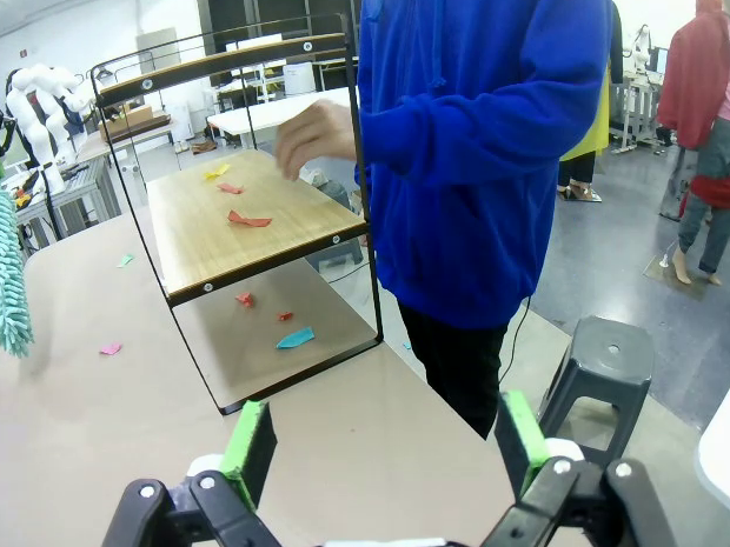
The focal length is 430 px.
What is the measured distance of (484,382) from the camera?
2.532 ft

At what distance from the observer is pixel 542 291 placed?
6.155 feet

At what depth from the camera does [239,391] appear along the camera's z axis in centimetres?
45.9

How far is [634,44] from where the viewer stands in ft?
10.662

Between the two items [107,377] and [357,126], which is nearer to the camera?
[357,126]

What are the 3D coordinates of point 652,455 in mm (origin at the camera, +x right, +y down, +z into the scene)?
(922, 577, 1046)

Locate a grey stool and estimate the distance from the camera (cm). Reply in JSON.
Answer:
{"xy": [608, 364], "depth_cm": 98.9}

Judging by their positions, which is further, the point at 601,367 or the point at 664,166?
the point at 664,166

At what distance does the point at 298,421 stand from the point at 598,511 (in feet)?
1.193

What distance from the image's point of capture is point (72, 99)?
1883 millimetres

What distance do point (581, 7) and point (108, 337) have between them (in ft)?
2.526

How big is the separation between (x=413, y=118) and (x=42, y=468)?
0.596 metres

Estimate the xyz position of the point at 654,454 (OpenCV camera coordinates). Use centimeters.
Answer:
(92.9, 57.6, 104.9)

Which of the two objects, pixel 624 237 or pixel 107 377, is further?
pixel 624 237

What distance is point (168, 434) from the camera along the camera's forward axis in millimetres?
408

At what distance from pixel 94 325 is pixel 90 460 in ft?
0.925

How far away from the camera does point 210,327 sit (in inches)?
22.15

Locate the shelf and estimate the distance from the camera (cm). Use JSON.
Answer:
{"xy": [253, 234], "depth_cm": 42.3}

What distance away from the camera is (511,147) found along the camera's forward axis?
0.423 metres
